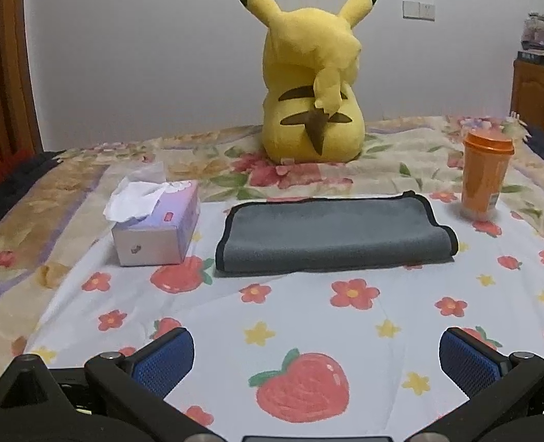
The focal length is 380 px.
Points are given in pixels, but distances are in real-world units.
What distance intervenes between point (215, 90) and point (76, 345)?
5.261 feet

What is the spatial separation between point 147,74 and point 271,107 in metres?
1.14

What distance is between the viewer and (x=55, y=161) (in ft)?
3.01

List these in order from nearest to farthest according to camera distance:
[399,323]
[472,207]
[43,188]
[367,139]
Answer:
[399,323] < [472,207] < [43,188] < [367,139]

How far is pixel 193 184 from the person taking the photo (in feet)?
1.90

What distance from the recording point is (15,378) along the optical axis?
76 mm

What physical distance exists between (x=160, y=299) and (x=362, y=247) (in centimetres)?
24.7

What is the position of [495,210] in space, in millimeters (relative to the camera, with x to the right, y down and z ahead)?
(381, -22, 575)

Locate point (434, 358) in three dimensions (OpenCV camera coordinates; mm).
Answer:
(147, 127, 312)

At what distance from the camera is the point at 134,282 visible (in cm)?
45.2

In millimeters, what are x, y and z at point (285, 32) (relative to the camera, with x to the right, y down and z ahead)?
(19, -392, 729)

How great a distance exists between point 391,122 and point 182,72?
109.5 centimetres

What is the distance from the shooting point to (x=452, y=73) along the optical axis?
1735mm

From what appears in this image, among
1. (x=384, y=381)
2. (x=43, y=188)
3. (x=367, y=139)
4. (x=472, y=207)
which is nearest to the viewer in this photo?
(x=384, y=381)

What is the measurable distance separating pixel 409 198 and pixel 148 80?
5.058ft

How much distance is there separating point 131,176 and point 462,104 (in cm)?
185.4

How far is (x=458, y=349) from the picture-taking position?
0.11 metres

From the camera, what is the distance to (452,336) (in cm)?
11.9

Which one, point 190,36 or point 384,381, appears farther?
point 190,36

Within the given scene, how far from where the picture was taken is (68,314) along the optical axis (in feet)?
1.29

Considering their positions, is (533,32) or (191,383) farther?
(533,32)

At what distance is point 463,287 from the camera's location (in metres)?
0.40

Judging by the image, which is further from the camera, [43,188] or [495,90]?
[495,90]
